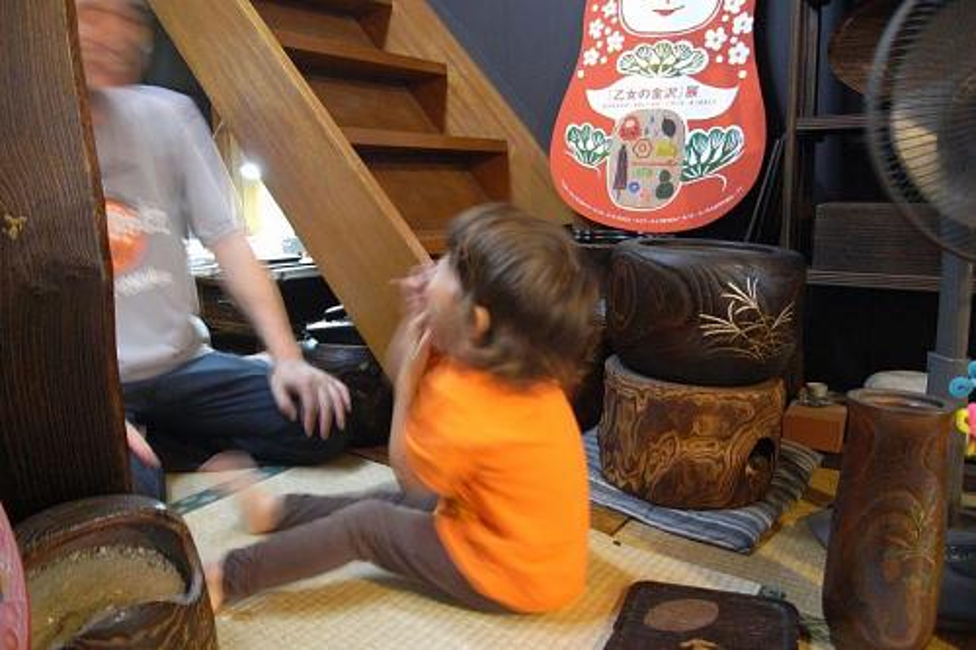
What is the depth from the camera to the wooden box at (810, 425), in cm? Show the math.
Edges: (782, 428), (844, 428)
True span across the line of sight ≈ 15.7 cm
Span in pixels = 844 − 782 = 62 px
Focal length ≈ 750 px
Depth = focal length × true span ÷ span in pixels = 750 × 15.7 ÷ 62 = 189.9 cm
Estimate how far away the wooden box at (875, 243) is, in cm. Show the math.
Edges: (812, 245), (939, 250)
True span across the line of sight ≈ 29.4 cm
Span in pixels = √((939 − 812)² + (250 − 245)²) = 127 px
Depth = focal length × true span ÷ span in pixels = 750 × 29.4 ÷ 127 = 173.6 cm
